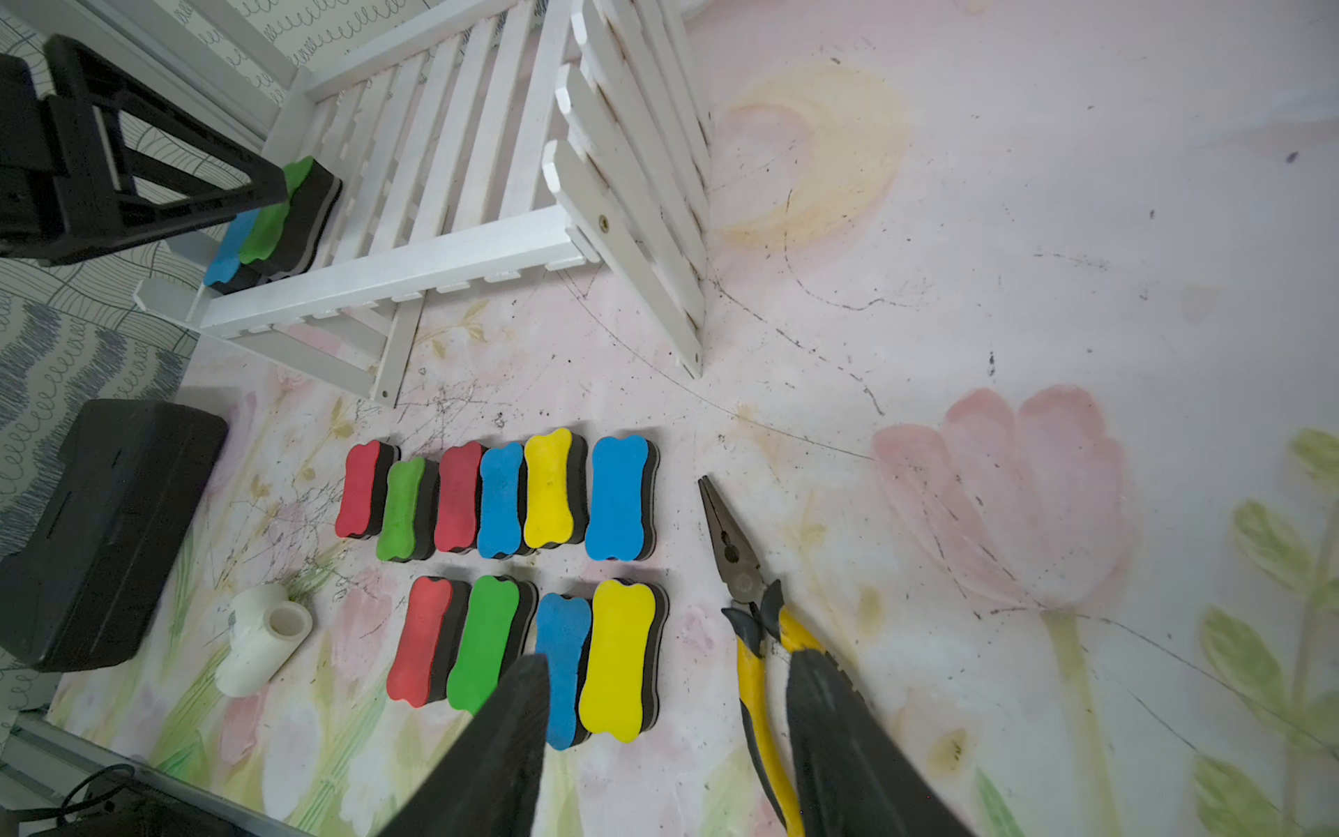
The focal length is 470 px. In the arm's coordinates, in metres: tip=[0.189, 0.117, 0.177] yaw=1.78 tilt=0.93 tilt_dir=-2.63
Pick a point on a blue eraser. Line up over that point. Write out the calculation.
Blue eraser: pixel (621, 536)
Where the gripper would land: (788, 649)
Error right in the picture ≈ -0.088 m
Error up in the picture ≈ 0.056 m
Picture right, in the arm's axes = (cos(yaw), sin(yaw)) = (cos(1.78), sin(1.78)) = (-0.208, 0.978)
Picture up, in the arm's axes = (-sin(yaw), cos(yaw)) = (-0.978, -0.208)
Move = error right · picture right + error up · picture up = -0.088 · (-0.208, 0.978) + 0.056 · (-0.978, -0.208) = (-0.036, -0.098) m
New position = tip + move = (0.189, 0.117) + (-0.036, -0.098) = (0.153, 0.019) m
Distance to move = √((-0.036)² + (-0.098)²) = 0.104 m
Lined up before the move (within 0.02 m)? 0.104 ≥ 0.02, so no
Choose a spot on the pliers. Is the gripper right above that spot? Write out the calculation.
Pliers: pixel (769, 617)
Where the gripper would land: (788, 649)
Error right in the picture ≈ -0.006 m
Error up in the picture ≈ 0.014 m
Picture right, in the arm's axes = (cos(yaw), sin(yaw)) = (cos(1.78), sin(1.78)) = (-0.208, 0.978)
Picture up, in the arm's axes = (-sin(yaw), cos(yaw)) = (-0.978, -0.208)
Move = error right · picture right + error up · picture up = -0.006 · (-0.208, 0.978) + 0.014 · (-0.978, -0.208) = (-0.012, -0.009) m
New position = tip + move = (0.189, 0.117) + (-0.012, -0.009) = (0.177, 0.108) m
Distance to move = √((-0.012)² + (-0.009)²) = 0.015 m
Lined up (within 0.02 m)? 0.015 < 0.02, so yes
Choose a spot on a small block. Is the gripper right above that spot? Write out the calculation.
Small block: pixel (369, 460)
Where the gripper would land: (788, 649)
Error right in the picture ≈ -0.317 m
Error up in the picture ≈ 0.123 m
Picture right, in the arm's axes = (cos(yaw), sin(yaw)) = (cos(1.78), sin(1.78)) = (-0.208, 0.978)
Picture up, in the arm's axes = (-sin(yaw), cos(yaw)) = (-0.978, -0.208)
Move = error right · picture right + error up · picture up = -0.317 · (-0.208, 0.978) + 0.123 · (-0.978, -0.208) = (-0.054, -0.336) m
New position = tip + move = (0.189, 0.117) + (-0.054, -0.336) = (0.135, -0.219) m
Distance to move = √((-0.054)² + (-0.336)²) = 0.340 m
Lined up (within 0.02 m)? 0.340 ≥ 0.02, so no
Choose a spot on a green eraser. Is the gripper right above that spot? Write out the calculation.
Green eraser: pixel (504, 600)
Where the gripper would land: (788, 649)
Error right in the picture ≈ -0.168 m
Error up in the picture ≈ 0.023 m
Picture right, in the arm's axes = (cos(yaw), sin(yaw)) = (cos(1.78), sin(1.78)) = (-0.208, 0.978)
Picture up, in the arm's axes = (-sin(yaw), cos(yaw)) = (-0.978, -0.208)
Move = error right · picture right + error up · picture up = -0.168 · (-0.208, 0.978) + 0.023 · (-0.978, -0.208) = (0.012, -0.169) m
New position = tip + move = (0.189, 0.117) + (0.012, -0.169) = (0.201, -0.052) m
Distance to move = √(0.012² + (-0.169)²) = 0.169 m
Lined up (within 0.02 m)? 0.169 ≥ 0.02, so no
